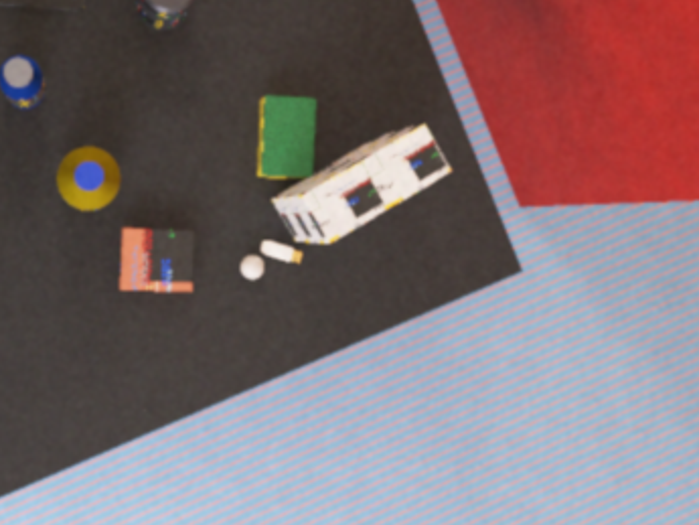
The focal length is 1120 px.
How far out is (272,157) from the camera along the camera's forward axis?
135.1 cm

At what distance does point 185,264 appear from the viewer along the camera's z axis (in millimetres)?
1336

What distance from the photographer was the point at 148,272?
52.21 inches

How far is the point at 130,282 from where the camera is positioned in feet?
4.336
